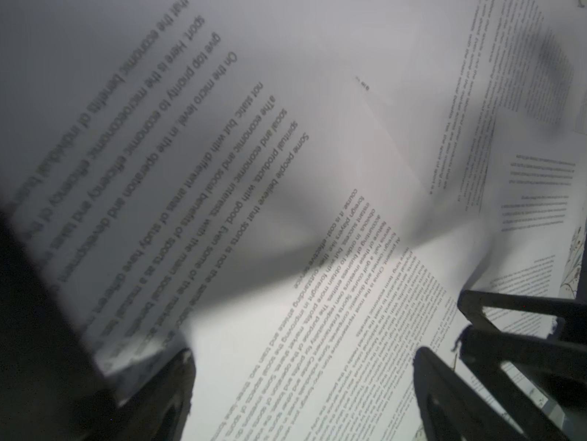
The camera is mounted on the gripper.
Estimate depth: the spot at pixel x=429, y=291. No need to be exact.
0.17 metres
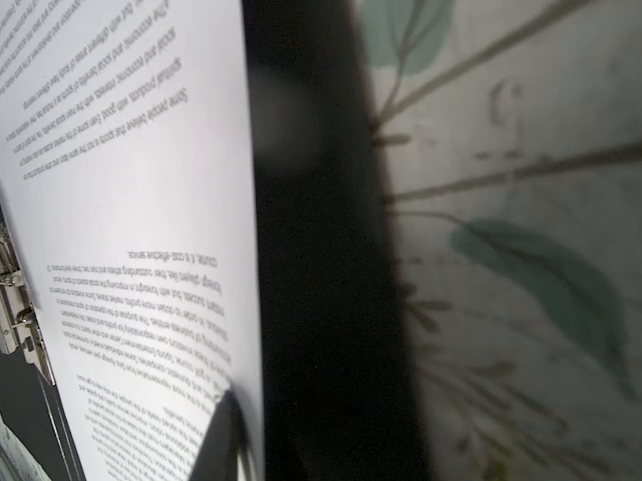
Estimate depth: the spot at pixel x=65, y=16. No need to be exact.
0.10 metres
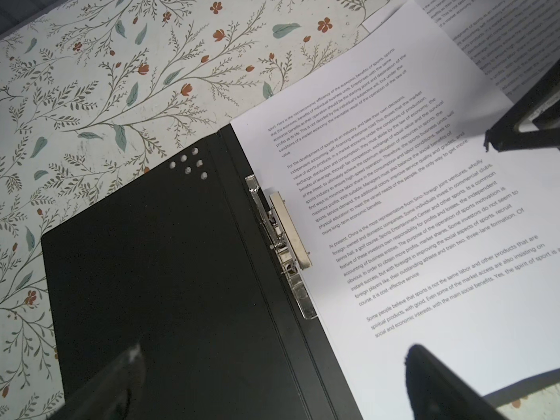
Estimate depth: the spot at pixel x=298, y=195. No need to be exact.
0.26 metres
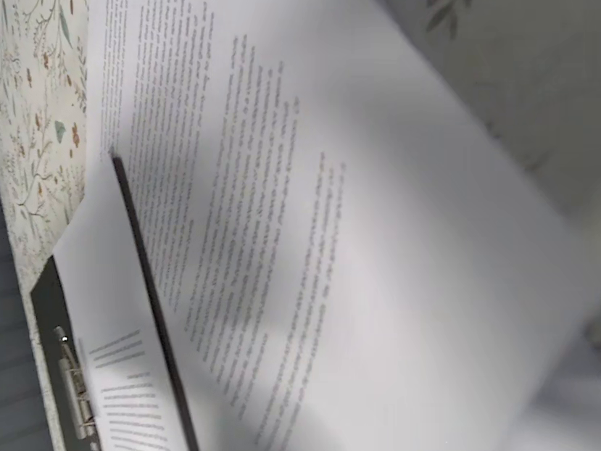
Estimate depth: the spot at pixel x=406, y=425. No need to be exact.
0.14 metres
